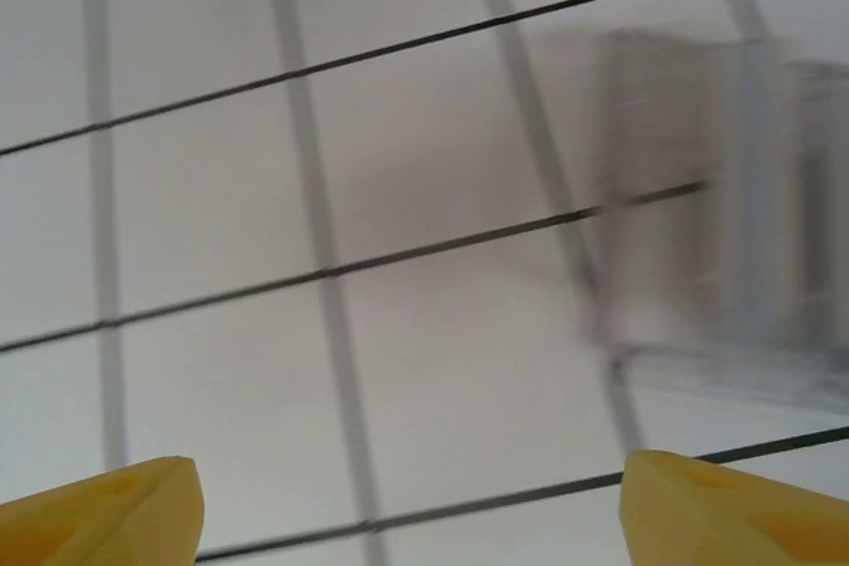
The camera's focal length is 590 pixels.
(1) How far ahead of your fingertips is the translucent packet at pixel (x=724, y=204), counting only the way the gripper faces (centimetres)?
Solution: about 15.0 cm
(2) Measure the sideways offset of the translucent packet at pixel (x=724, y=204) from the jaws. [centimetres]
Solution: 12.7 cm right
